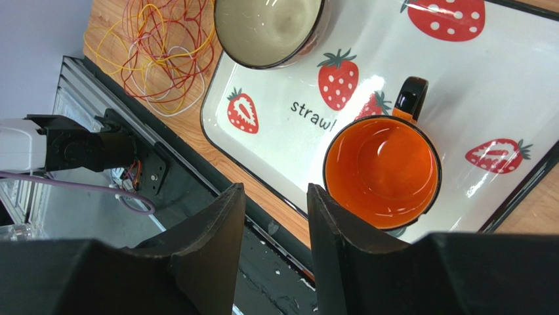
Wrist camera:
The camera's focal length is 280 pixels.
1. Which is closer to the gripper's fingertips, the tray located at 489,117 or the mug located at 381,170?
The mug
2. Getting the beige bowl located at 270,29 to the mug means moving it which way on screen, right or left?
Right
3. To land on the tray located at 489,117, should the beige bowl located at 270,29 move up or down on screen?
Down
